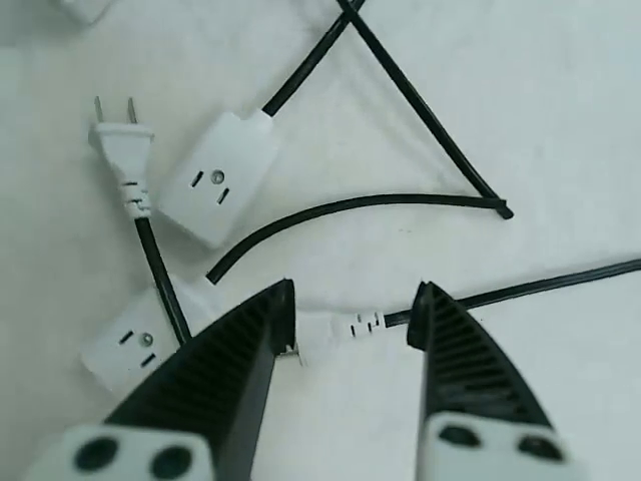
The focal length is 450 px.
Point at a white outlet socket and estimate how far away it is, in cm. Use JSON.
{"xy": [212, 187], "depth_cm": 17.6}
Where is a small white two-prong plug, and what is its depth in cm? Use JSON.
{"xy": [123, 144], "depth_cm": 17.6}
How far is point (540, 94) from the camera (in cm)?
19.5
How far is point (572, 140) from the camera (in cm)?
19.4
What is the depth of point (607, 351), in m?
0.19
